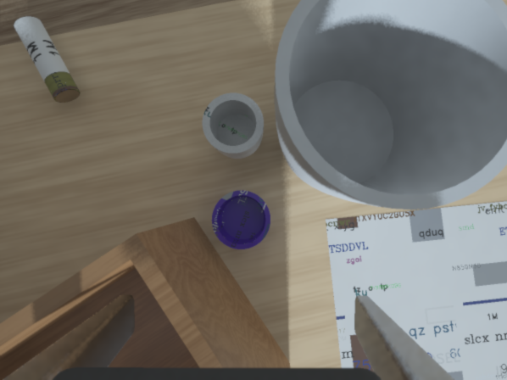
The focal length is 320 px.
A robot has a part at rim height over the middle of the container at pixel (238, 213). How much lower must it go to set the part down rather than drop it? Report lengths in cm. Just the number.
1.4
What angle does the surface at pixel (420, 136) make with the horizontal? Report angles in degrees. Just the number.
85
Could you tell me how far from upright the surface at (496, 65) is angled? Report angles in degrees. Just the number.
1
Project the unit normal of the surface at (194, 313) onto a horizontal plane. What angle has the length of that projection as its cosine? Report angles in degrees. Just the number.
0
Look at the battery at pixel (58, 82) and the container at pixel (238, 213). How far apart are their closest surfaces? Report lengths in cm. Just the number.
10.7
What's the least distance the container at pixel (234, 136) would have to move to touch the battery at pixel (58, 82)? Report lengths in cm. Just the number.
8.1
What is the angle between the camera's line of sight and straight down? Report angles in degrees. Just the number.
2
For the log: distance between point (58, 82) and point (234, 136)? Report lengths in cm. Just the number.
10.4
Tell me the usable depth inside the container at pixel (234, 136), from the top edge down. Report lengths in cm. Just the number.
2.6
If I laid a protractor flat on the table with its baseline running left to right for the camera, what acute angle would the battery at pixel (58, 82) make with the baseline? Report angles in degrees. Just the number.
60
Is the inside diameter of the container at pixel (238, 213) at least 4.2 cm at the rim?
Nope.
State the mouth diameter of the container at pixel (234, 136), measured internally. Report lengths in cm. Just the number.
2.4
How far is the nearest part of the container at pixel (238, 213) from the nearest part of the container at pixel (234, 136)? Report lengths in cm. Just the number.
1.9
